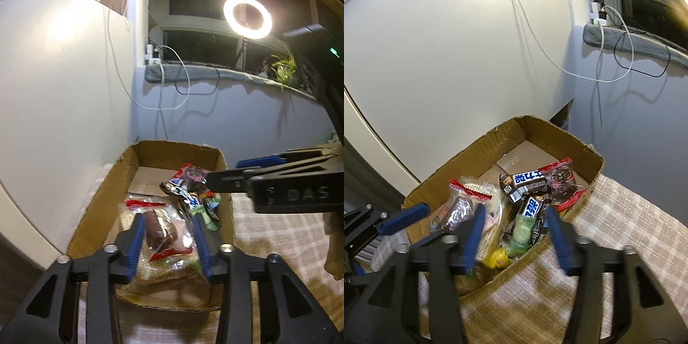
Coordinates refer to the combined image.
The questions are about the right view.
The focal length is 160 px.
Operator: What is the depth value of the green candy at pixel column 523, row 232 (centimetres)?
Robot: about 18.8 cm
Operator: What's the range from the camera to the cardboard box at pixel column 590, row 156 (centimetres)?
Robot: about 20.1 cm
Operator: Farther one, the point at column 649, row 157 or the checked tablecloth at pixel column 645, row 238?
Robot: the point at column 649, row 157
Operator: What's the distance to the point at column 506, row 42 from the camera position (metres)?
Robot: about 0.262 m
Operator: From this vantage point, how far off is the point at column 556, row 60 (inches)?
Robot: about 16.0 in
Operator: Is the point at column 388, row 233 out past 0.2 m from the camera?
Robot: nope
